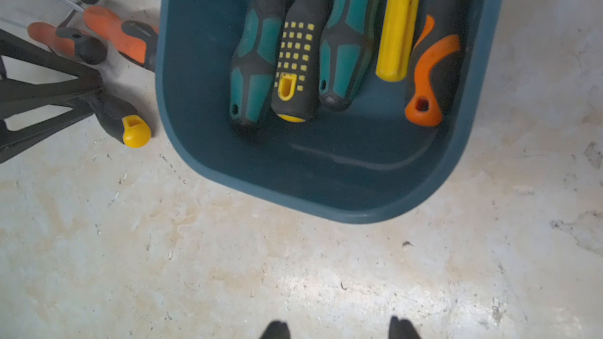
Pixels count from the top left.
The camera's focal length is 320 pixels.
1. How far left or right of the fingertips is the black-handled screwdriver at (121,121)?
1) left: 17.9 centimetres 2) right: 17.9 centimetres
1)
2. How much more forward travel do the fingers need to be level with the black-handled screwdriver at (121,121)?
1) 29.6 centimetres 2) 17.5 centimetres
2)
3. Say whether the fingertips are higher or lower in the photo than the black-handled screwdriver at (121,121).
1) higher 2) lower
2)
